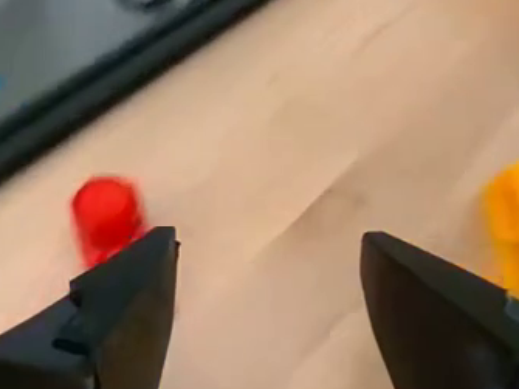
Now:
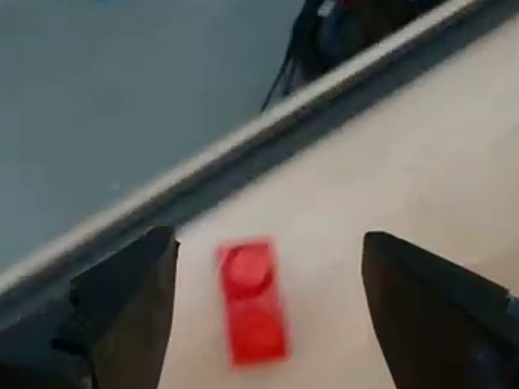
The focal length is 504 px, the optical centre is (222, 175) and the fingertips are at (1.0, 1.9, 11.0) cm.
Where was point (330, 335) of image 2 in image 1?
[210, 255]
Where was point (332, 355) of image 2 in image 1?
[217, 284]
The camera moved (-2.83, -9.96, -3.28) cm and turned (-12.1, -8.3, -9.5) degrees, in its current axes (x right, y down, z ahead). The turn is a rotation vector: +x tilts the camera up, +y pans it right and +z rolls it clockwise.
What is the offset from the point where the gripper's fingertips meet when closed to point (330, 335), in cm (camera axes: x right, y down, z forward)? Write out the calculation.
Match in image 1: (210, 255)
Lens distortion: small
Corrected for the turn = (210, 255) rotated by (12.1, 8.3, 9.5) degrees = (279, 151)
Parallax in y = 151 − 335 = -184 px
Pixels from centre = 151 − 175 = -24 px
Depth = (focal length × move down − pixels from centre × move ahead) ÷ parallax = (504 × (-9.96) − (-24) × (-3.28)) ÷ (-184) = (-5019.84 − 78.72) ÷ (-184) = -5098.56 ÷ (-184) = 27.7 cm
Right of the camera = (x − centre x) × depth ÷ focal length = (330 − 222) × 27.7 ÷ 504 = 5.9 cm
Down from the camera = (y − centre y) × depth ÷ focal length = (335 − 175) × 27.7 ÷ 504 = 8.8 cm
Offset = (right, down, depth) − fingertips = (5.9, 8.8, 27.7) − (1.0, 1.9, 11.0) = (4.9, 6.9, 16.7) cm
Between the fingers? no
